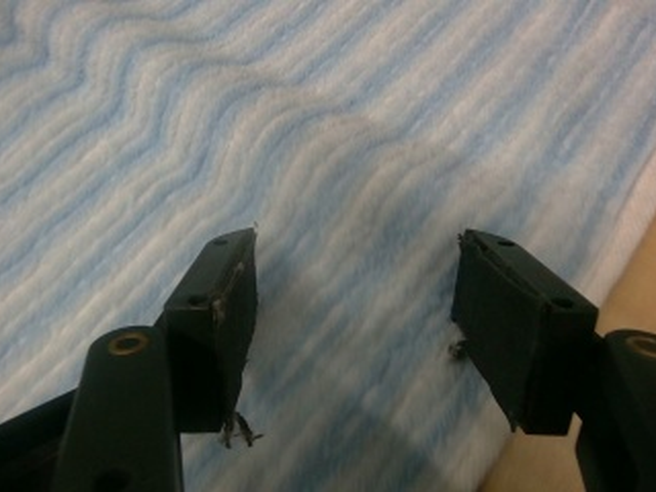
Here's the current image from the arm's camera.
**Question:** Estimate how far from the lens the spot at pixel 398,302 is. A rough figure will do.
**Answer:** ~4 inches

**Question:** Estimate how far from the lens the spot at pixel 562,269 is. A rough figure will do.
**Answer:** ~4 inches

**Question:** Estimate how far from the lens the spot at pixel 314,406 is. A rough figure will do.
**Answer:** ~3 inches

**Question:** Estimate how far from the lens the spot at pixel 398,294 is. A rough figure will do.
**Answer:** ~4 inches

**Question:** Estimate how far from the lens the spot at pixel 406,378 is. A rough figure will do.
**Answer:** ~4 inches

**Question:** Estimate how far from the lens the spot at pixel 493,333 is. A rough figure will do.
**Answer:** ~3 inches

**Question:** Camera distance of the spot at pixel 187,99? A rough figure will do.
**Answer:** ~5 inches

